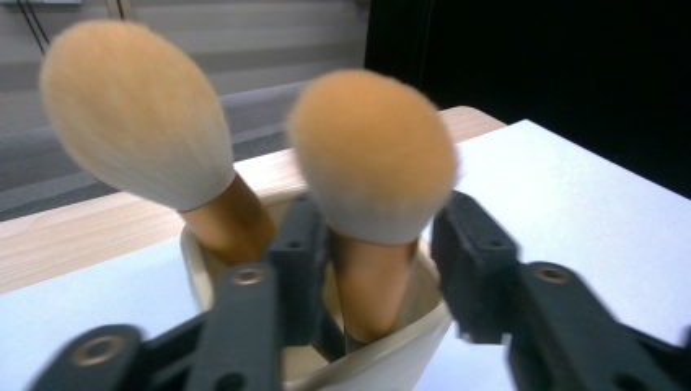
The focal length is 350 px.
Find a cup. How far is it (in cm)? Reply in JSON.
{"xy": [408, 331], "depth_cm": 10.6}
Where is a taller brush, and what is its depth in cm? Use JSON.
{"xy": [134, 114], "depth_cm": 8.3}
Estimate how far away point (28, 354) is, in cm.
18.6
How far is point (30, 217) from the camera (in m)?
0.283
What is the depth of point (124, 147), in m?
0.084
